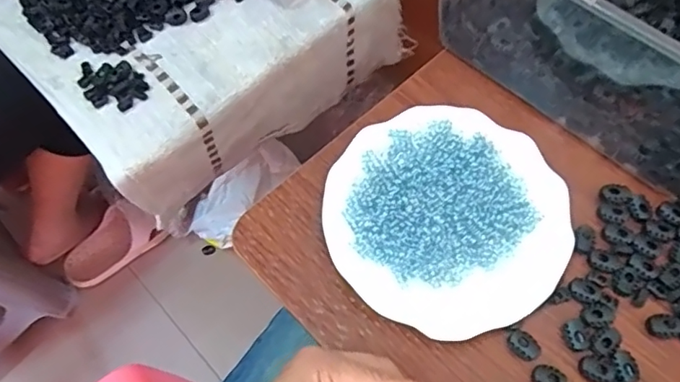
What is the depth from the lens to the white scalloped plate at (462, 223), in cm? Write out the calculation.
Opposite edges: (321, 227), (572, 227)
Physical size parallel to the image plane: about 20.0 cm
Size in pixels = 572 - 321 = 251 px
Focal length: about 530 px
Distance from the camera = focal length * physical size / size in pixels = 530 * 20.0 / 251 = 42.2 cm
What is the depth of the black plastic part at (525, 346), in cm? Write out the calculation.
Opposite edges: (508, 334), (538, 356)
Physical size parallel to the image plane: about 2.6 cm
Size in pixels = sqrt((538 - 508)^2 + (356 - 334)^2) = 37 px
Distance from the camera = focal length * physical size / size in pixels = 530 * 2.6 / 37 = 37.2 cm
